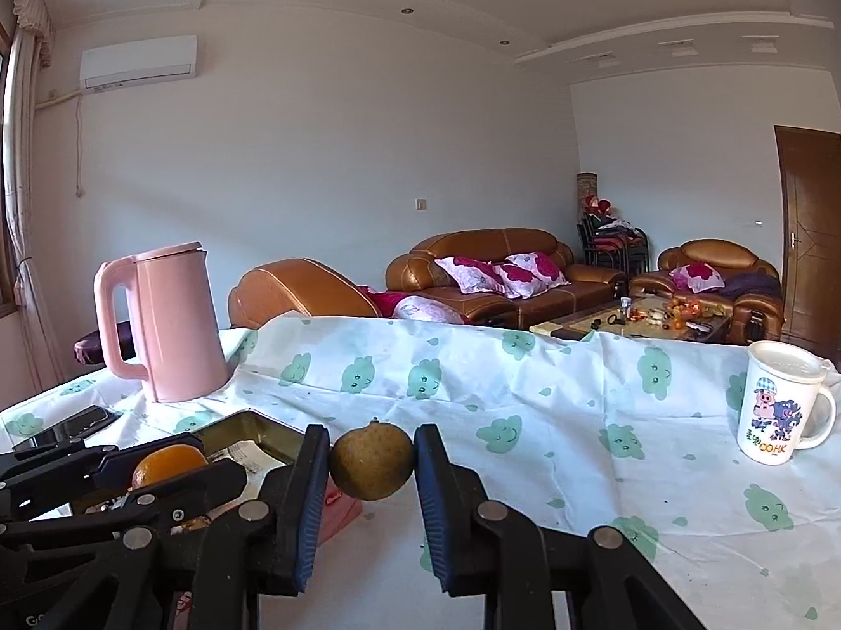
Prompt: If the small brown round fruit located at x=373, y=461 and the pink kettle swapped places, would the small brown round fruit located at x=373, y=461 look bigger to the camera afterward?
Response: no

Prompt: If a printer prints this photo starting from its bottom edge, which of the orange located at x=169, y=464 or the pink kettle gets printed first?
Response: the orange

Prompt: With fake shallow focus locked on the nearest part of the scene, which of the pink kettle or the small brown round fruit located at x=373, y=461 would look softer?
Response: the pink kettle

Prompt: An instruction says 'move ___ from the small brown round fruit located at x=373, y=461 to reach the pink kettle' in the camera's view. Which word would make it wrong, left or right?
Response: right

